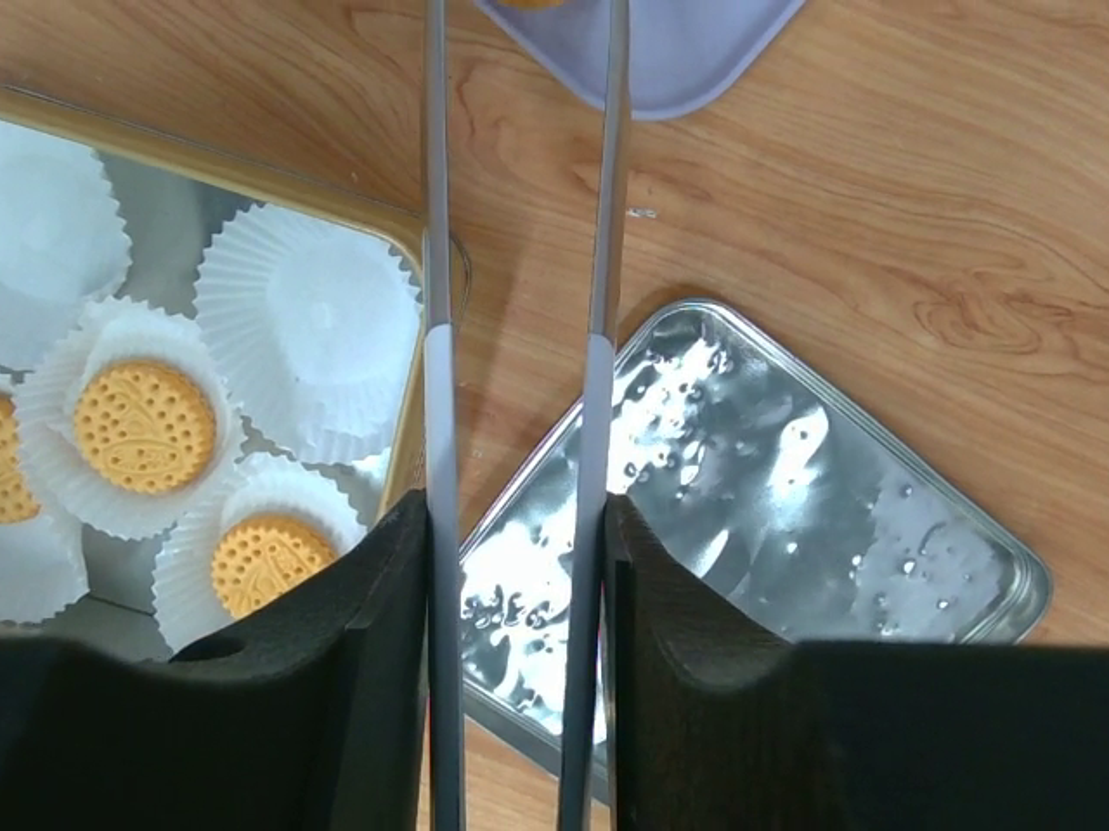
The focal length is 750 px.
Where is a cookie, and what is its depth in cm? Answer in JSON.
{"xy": [144, 414], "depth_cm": 25.8}
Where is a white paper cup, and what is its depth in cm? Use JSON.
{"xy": [0, 241], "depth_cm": 25.1}
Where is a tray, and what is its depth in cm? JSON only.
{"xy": [806, 515], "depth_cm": 27.6}
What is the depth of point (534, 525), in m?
0.282
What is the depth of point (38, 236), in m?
0.251
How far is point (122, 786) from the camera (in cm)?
4.4
